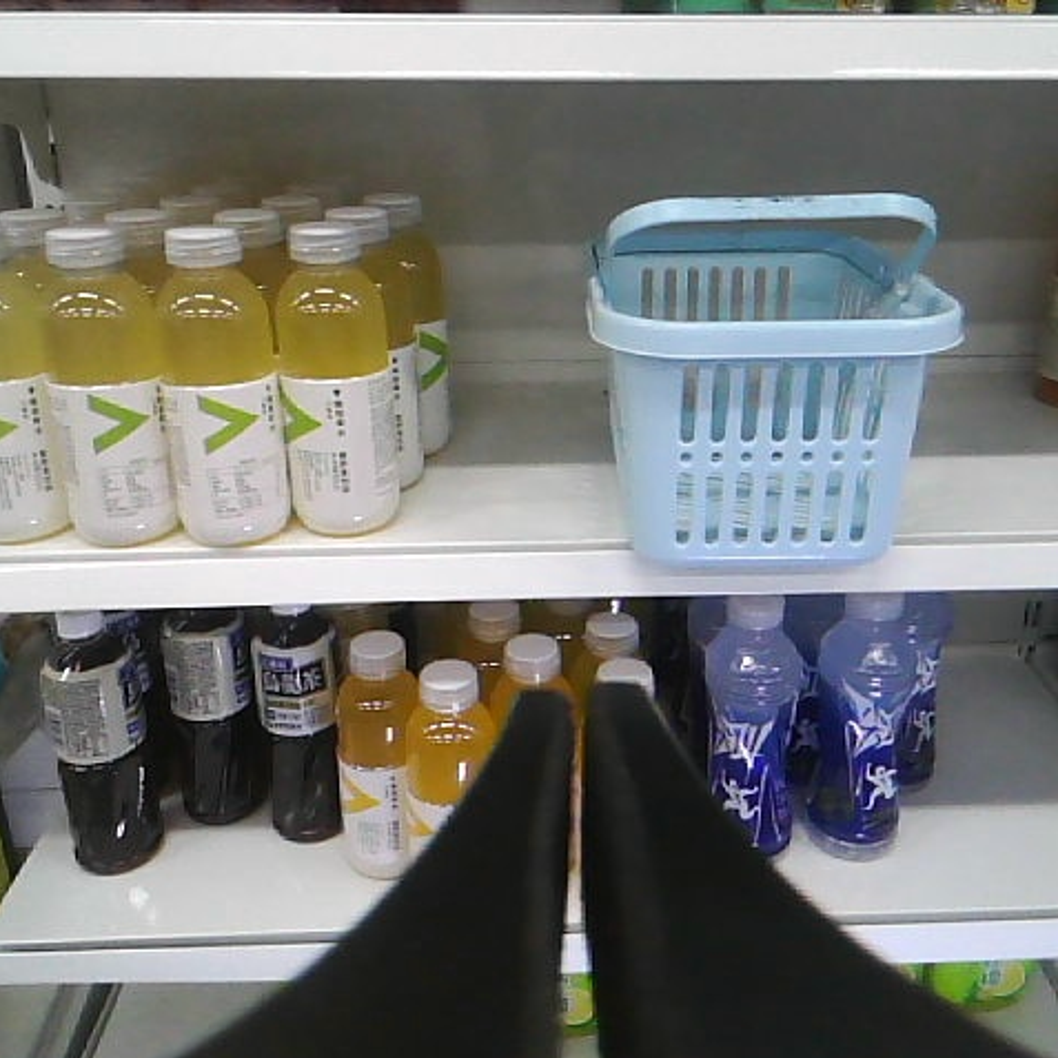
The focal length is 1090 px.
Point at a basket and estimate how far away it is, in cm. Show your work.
Position in the image: (766, 455)
Edge pixels: (610, 386), (923, 378)
Apparent span = √((923 − 610)² + (386 − 378)²) = 313 px
Physical span ≈ 16.6 cm
Distance = focal length × physical span ÷ apparent span = 1090 × 16.6 ÷ 313 = 57.8 cm
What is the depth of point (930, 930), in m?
0.783
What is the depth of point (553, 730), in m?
0.108
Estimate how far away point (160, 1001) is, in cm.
102.4
